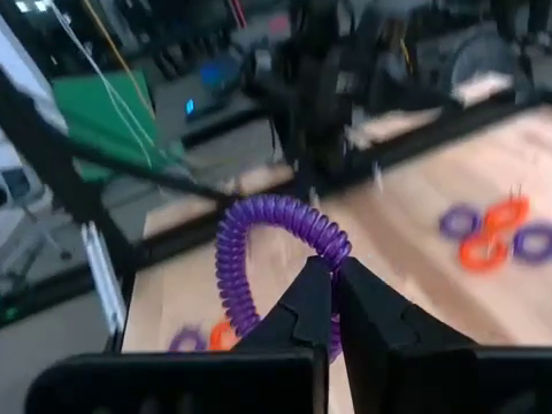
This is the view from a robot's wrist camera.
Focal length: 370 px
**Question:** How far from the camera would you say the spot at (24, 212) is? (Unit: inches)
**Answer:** It's roughly 117.8 in from the lens.

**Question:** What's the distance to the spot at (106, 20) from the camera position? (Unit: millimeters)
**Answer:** That's 3213 mm.

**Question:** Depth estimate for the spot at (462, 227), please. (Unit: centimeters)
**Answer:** About 43.9 cm.

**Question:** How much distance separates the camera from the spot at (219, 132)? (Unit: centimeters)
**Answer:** I'd say 94.4 cm.

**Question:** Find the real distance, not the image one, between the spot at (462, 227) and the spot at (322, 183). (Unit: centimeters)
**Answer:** Looks like 22.8 cm.

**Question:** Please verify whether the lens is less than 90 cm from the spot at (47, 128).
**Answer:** yes

